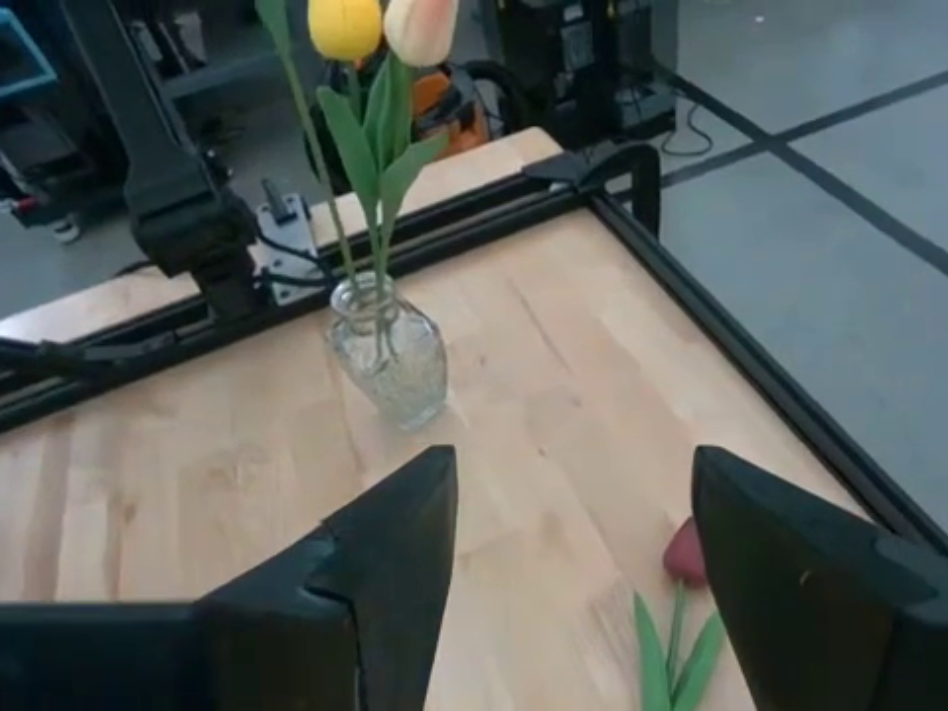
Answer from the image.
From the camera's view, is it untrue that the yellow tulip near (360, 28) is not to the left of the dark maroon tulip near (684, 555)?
yes
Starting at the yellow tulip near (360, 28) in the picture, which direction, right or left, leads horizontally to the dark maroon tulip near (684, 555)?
right
